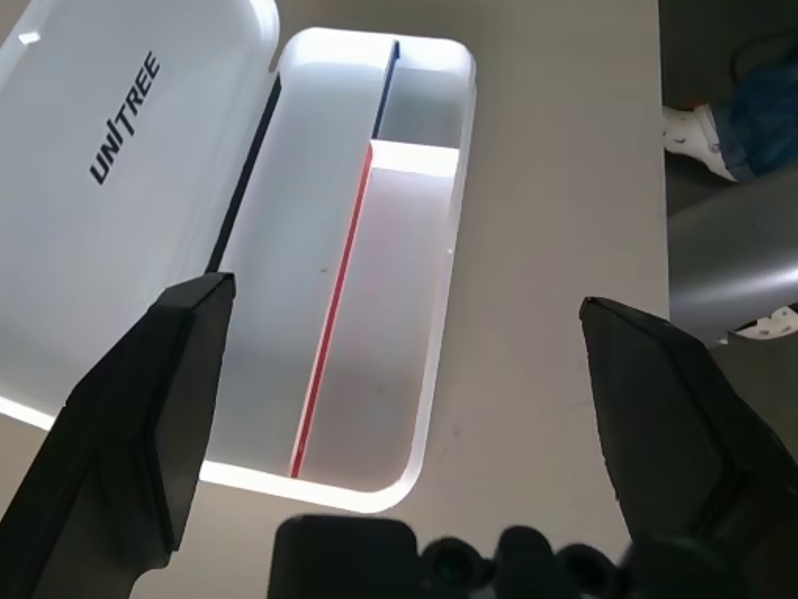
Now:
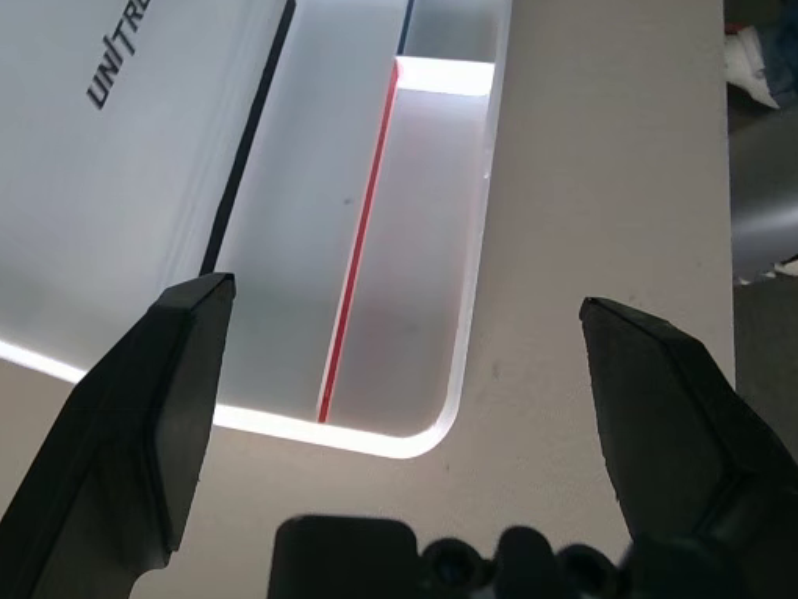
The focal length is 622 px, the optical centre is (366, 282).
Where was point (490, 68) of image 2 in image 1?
[455, 152]
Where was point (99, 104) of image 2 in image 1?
[100, 180]
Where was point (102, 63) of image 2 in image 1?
[105, 143]
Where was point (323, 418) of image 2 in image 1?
[295, 473]
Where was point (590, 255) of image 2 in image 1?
[544, 325]
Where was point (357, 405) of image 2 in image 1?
[328, 463]
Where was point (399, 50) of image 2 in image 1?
[374, 134]
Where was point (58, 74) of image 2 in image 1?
[65, 155]
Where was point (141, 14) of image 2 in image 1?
[142, 100]
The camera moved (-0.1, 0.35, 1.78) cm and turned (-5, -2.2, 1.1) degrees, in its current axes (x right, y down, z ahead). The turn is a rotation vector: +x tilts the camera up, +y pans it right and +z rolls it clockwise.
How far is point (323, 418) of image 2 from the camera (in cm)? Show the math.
In image 1: (295, 473)
Lens distortion: small
With the camera's turn undone = (295, 473) rotated by (5, 2.2, -1.1) degrees = (324, 416)
Disparity in y = 416 - 418 = -2 px, too small to triangulate
Depth ~ 18.2 cm
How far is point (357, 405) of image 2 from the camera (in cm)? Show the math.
In image 1: (328, 463)
Lens distortion: small
With the camera's turn undone = (328, 463) rotated by (5, 2.2, -1.1) degrees = (355, 406)
Disparity in x = 355 - 357 = -2 px, too small to triangulate
Depth ~ 18.4 cm
